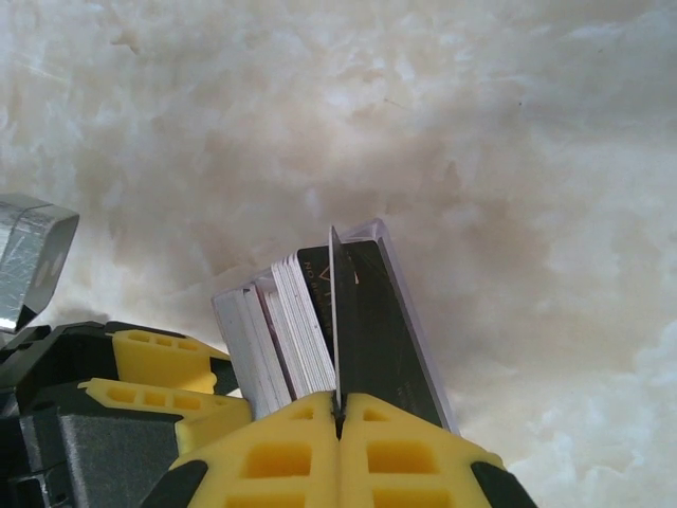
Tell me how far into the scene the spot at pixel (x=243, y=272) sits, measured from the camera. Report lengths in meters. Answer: Around 0.249 m
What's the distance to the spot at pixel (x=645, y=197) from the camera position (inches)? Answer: Around 6.7 in
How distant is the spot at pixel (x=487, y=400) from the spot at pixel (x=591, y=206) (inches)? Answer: Around 3.9 in
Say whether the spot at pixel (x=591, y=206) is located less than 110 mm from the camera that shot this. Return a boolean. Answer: False
